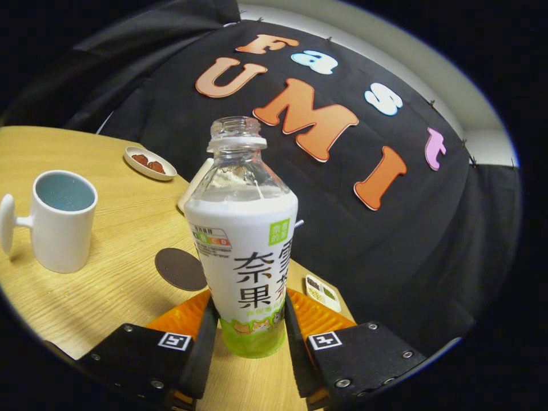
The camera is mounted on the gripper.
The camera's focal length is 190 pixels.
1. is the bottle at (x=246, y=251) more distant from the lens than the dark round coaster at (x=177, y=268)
no
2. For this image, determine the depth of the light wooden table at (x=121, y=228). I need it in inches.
9.0
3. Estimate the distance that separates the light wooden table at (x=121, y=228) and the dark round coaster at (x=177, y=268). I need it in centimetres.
12.3
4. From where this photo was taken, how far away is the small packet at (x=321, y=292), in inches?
18.5
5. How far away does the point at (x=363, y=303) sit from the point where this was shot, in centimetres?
71.1
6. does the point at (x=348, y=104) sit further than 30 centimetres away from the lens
yes
